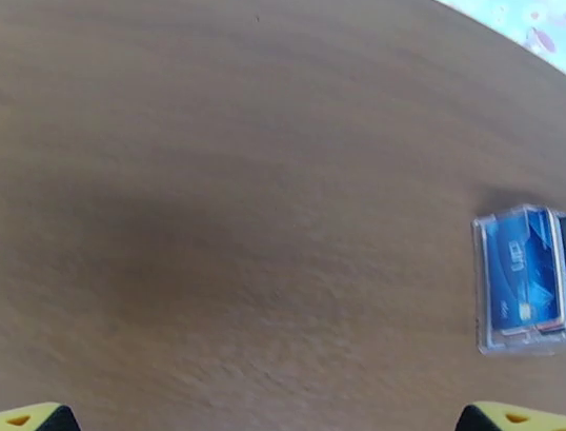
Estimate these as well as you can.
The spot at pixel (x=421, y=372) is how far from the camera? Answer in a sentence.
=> In this image, the depth of the spot at pixel (x=421, y=372) is roughly 271 millimetres.
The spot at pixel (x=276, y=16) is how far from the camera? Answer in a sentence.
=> In this image, the depth of the spot at pixel (x=276, y=16) is roughly 345 millimetres.
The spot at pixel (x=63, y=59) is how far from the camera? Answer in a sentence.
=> In this image, the depth of the spot at pixel (x=63, y=59) is roughly 268 millimetres.
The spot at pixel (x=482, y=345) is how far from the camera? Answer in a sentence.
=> In this image, the depth of the spot at pixel (x=482, y=345) is roughly 294 millimetres.
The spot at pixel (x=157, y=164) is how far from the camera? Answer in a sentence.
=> In this image, the depth of the spot at pixel (x=157, y=164) is roughly 264 millimetres.
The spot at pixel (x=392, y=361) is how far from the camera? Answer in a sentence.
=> In this image, the depth of the spot at pixel (x=392, y=361) is roughly 268 millimetres.
